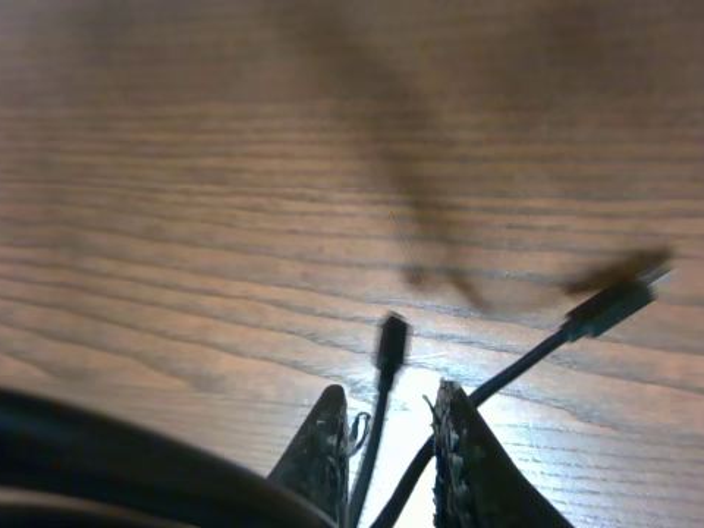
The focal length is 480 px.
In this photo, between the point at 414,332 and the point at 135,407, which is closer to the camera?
the point at 414,332

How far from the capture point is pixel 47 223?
25.3 centimetres

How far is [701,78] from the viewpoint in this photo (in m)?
0.16

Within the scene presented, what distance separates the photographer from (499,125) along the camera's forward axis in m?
0.18

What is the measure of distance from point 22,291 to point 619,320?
290 millimetres

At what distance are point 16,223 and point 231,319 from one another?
0.13 m

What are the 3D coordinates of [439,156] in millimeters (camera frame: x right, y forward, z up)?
(35, 189, 43)

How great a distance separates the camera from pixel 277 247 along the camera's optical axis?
8.46 inches

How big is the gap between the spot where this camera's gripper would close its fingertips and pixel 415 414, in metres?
0.11

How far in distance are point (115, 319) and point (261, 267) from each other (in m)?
0.09

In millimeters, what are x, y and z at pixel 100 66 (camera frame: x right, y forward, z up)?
(-120, 234, 94)

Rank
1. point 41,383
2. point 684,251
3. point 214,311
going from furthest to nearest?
point 41,383, point 214,311, point 684,251

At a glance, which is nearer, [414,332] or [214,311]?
[414,332]

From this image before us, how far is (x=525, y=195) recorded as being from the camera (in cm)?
18.1

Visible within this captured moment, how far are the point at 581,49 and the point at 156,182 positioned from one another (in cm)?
19.2

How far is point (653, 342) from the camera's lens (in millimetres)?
171

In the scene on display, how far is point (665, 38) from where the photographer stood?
161mm

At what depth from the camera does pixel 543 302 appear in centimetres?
18.2

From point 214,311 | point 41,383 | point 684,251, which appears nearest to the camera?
point 684,251

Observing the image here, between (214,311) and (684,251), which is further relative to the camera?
(214,311)

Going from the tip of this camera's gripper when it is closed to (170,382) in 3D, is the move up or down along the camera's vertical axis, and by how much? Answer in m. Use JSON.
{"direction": "down", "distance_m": 0.023}

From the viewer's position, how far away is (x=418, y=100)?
19.0cm

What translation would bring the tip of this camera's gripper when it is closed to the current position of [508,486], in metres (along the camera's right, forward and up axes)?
(0.013, -0.037, 0.007)

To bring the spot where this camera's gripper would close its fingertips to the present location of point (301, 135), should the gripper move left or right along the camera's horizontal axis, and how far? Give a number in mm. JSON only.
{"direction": "left", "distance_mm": 28}

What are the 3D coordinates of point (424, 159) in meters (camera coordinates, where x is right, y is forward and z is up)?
(0.030, 0.191, 0.043)

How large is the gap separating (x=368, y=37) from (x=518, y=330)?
0.13 meters

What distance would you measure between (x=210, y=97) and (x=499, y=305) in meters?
0.16
